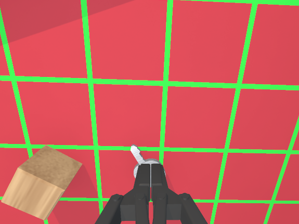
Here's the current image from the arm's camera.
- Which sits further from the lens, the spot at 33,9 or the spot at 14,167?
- That's the spot at 14,167.
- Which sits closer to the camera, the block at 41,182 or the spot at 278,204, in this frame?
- That's the block at 41,182.
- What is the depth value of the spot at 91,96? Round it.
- The depth is 5 inches.
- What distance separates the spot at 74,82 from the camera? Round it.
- Estimated at 5 inches.
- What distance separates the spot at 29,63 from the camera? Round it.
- About 5 inches from the camera.
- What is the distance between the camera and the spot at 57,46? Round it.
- Estimated at 5 inches.
